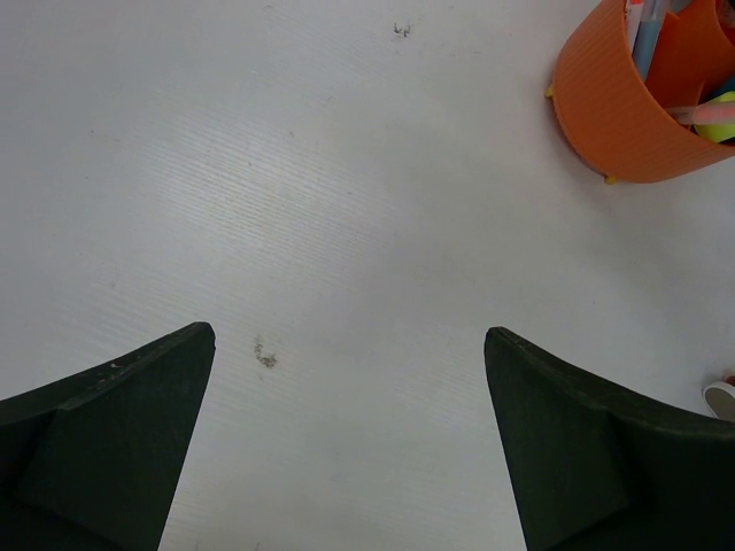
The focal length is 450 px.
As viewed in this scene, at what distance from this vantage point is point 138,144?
0.970ft

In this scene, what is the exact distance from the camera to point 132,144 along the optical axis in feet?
0.968

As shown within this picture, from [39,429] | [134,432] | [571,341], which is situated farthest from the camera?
[571,341]

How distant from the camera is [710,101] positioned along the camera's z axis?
0.267 metres

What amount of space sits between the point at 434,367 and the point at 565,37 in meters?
0.311

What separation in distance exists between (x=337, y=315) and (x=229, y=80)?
18.3 centimetres

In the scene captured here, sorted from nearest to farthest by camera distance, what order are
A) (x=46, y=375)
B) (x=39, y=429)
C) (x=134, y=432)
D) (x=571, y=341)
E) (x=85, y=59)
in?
(x=39, y=429)
(x=134, y=432)
(x=46, y=375)
(x=85, y=59)
(x=571, y=341)

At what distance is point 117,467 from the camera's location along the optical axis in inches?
3.67

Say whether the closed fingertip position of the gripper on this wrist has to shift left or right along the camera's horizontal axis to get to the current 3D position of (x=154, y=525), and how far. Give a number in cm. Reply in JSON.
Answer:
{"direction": "left", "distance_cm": 4.6}

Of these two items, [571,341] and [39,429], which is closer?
[39,429]

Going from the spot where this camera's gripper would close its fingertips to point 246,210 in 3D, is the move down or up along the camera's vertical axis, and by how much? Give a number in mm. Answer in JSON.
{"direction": "up", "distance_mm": 66}

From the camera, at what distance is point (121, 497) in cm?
9.5

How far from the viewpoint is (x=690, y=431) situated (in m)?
0.064

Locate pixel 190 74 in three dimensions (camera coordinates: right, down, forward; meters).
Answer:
(-0.121, -0.146, 0.311)

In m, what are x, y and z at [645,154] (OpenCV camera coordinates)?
(0.201, -0.091, 0.314)

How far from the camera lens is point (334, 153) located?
32.6cm

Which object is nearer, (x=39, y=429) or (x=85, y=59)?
(x=39, y=429)

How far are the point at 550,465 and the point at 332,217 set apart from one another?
24.4cm

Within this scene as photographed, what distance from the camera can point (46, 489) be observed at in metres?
0.073

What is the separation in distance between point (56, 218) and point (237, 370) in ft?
0.484

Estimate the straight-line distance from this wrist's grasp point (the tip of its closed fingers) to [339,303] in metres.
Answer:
0.160

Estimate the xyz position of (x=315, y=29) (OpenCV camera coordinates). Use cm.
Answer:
(-3.6, -19.2, 33.7)

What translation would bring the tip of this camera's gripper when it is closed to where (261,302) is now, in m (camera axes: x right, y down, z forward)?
(-0.062, -0.004, 0.149)

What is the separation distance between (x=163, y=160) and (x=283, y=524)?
0.817 feet

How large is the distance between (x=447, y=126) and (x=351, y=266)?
13.7cm

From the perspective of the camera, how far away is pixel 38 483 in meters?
0.071

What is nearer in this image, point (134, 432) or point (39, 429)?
point (39, 429)
